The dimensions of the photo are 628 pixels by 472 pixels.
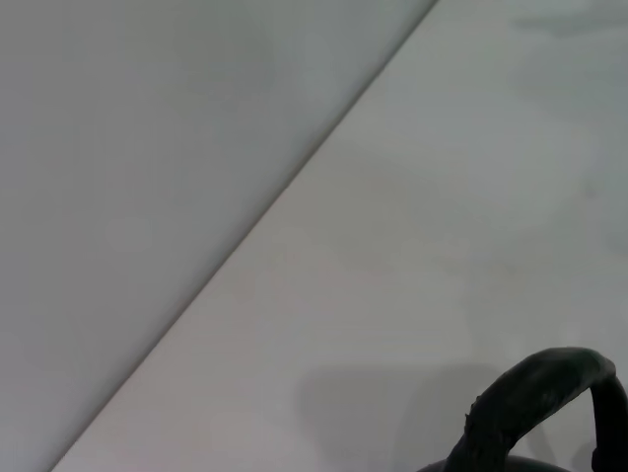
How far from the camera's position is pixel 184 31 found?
35.0 centimetres

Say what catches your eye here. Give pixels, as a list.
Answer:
- handle [535, 394]

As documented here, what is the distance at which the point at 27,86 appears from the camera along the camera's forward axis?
293 mm

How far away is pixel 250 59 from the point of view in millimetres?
402

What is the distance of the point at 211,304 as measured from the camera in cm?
44.5

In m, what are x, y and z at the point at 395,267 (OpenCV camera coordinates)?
(0.057, 0.022, 0.417)

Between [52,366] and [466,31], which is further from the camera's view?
[466,31]

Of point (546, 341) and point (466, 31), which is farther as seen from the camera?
point (466, 31)

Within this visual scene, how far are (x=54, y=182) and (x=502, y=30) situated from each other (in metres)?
0.367

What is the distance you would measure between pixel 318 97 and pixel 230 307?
17.9 centimetres

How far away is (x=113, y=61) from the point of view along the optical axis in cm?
32.3

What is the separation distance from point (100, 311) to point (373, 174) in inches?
8.68

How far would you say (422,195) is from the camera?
0.441 metres

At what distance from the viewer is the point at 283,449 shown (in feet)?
1.232

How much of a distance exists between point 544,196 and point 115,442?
0.336m

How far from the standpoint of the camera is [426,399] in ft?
1.202

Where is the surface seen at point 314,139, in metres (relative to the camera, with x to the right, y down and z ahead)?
(0.001, -0.080, 0.498)
